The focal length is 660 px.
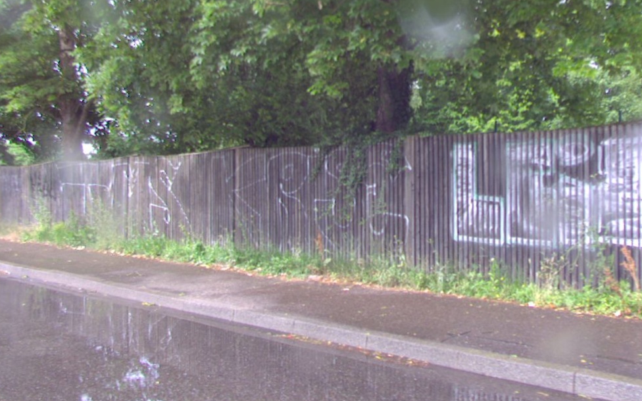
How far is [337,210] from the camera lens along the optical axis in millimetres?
9993

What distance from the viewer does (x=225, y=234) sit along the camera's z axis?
1233 centimetres

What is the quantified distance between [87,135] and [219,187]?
9692mm

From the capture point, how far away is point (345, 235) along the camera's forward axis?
396 inches

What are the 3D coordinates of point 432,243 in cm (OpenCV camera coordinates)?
(152, 56, 877)

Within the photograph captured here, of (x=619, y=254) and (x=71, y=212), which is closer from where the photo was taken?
(x=619, y=254)

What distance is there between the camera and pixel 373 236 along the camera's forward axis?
942cm

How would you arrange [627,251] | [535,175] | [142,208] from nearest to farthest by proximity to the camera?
[627,251]
[535,175]
[142,208]

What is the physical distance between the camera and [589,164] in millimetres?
7201

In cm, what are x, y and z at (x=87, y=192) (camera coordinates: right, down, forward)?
(-551, -20, 1634)

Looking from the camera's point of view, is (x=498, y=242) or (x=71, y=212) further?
(x=71, y=212)

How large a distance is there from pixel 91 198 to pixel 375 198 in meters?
9.01

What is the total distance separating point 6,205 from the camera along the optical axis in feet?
66.0

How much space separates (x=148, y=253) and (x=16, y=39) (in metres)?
8.41

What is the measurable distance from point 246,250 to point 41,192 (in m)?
8.93

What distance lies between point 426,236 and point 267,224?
343cm

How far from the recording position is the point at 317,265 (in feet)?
31.2

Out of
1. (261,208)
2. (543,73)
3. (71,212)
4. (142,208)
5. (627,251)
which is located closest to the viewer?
(627,251)

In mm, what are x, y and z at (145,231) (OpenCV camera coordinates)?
(-3626, 619, 14245)

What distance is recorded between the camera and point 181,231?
42.6 ft

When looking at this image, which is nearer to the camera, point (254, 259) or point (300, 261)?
point (300, 261)

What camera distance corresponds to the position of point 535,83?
28.1 feet

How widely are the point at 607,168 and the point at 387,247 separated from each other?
331 cm
